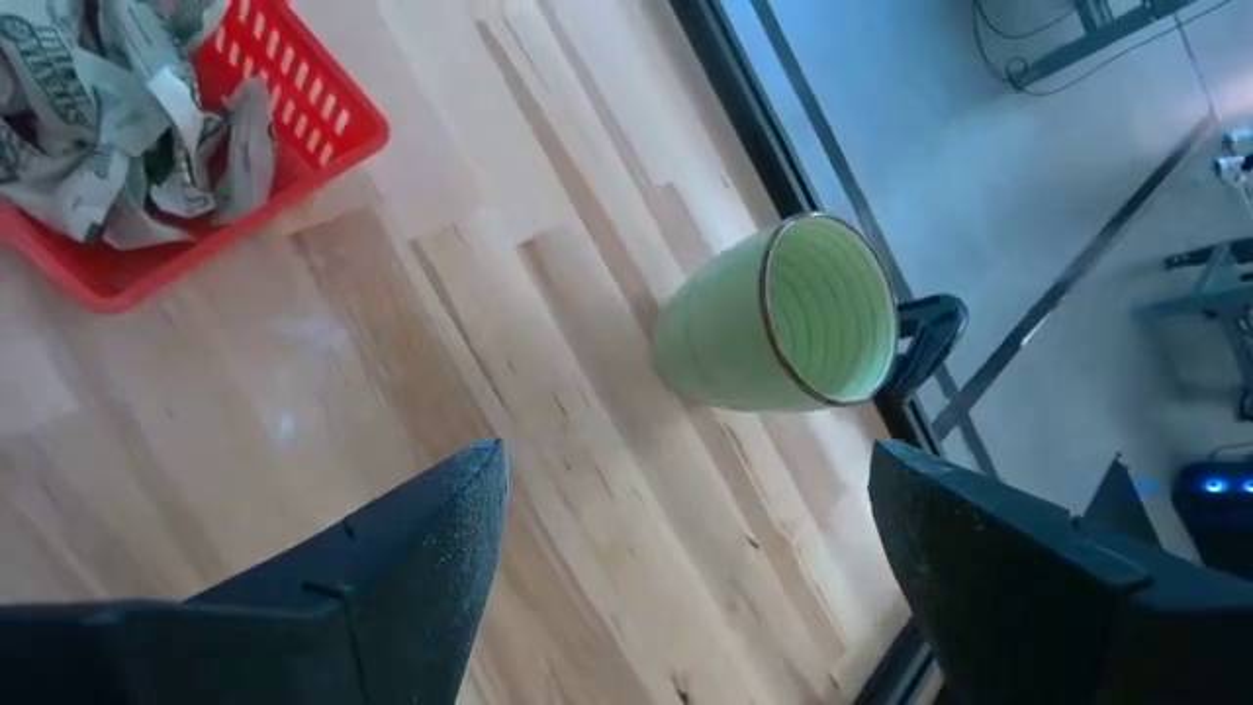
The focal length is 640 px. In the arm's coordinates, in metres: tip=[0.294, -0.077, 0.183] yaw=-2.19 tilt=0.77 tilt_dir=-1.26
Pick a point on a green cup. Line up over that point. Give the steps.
Green cup: pixel (833, 322)
Where the gripper would land: (433, 487)
Gap right in the image ≈ 0.182 m
Gap up in the image ≈ 0.084 m
Image right, in the arm's axes = (cos(yaw), sin(yaw)) = (cos(-2.19), sin(-2.19)) = (-0.580, -0.814)
Image up, in the arm's axes = (-sin(yaw), cos(yaw)) = (0.814, -0.580)
Move = gap right × image right + gap up × image up = 0.182 × (-0.580, -0.814) + 0.084 × (0.814, -0.580) = (-0.037, -0.197) m
Goal = tip + move = (0.294, -0.077) + (-0.037, -0.197) = (0.257, -0.274) m
Length of the move = √((-0.037)² + (-0.197)²) = 0.200 m
Lined up already (within 0.02 m)? 0.200 ≥ 0.02, so no
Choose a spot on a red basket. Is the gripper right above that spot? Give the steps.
Red basket: pixel (263, 46)
Where the gripper would land: (433, 487)
Gap right in the image ≈ -0.084 m
Gap up in the image ≈ 0.162 m
Image right, in the arm's axes = (cos(yaw), sin(yaw)) = (cos(-2.19), sin(-2.19)) = (-0.580, -0.814)
Image up, in the arm's axes = (-sin(yaw), cos(yaw)) = (0.814, -0.580)
Move = gap right × image right + gap up × image up = -0.084 × (-0.580, -0.814) + 0.162 × (0.814, -0.580) = (0.181, -0.026) m
Goal = tip + move = (0.294, -0.077) + (0.181, -0.026) = (0.475, -0.103) m
Length of the move = √(0.181² + (-0.026)²) = 0.183 m
Lined up (within 0.02 m)? 0.183 ≥ 0.02, so no
